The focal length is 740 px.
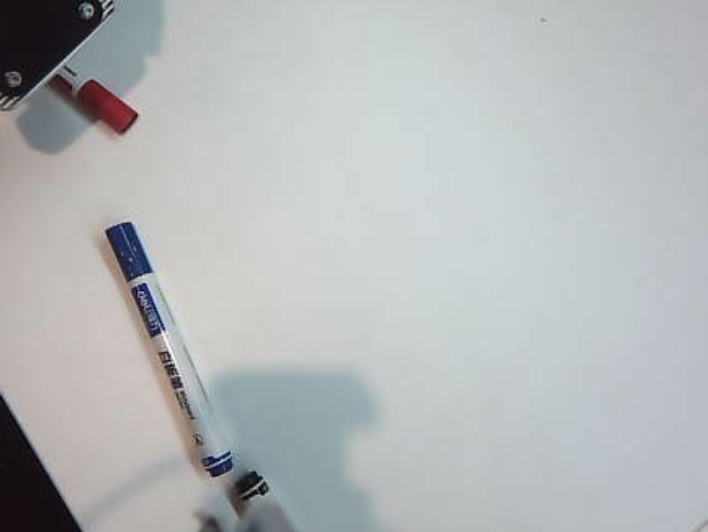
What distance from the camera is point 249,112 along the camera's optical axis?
436 mm

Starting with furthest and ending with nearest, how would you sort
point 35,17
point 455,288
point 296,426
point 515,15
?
point 515,15
point 455,288
point 296,426
point 35,17

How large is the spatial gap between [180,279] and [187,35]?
147mm

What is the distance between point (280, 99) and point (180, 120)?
0.061 m

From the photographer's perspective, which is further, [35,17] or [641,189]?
[641,189]

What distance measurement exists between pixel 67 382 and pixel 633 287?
0.340 meters

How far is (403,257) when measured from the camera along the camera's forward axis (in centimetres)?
44.5

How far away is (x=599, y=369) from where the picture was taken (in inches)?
18.24

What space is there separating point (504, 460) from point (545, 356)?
6.6cm

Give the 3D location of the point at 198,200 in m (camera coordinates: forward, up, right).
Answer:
(0.420, 0.038, -0.089)

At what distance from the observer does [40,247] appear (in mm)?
395

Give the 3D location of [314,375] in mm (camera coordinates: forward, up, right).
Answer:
(422, -62, -22)

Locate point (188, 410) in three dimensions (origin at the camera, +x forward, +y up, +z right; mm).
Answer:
(389, -75, -87)

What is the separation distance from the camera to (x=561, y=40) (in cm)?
49.3

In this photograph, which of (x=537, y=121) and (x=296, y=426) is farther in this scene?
(x=537, y=121)

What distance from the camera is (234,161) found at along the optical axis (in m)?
0.429

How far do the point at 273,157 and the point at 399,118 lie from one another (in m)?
0.084

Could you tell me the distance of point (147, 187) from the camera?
1.360 ft

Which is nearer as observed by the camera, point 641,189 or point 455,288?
point 455,288

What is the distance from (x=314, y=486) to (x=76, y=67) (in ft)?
0.894

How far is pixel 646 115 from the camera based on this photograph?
1.637 feet

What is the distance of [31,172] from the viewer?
0.400 m

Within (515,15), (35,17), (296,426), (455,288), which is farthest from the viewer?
(515,15)
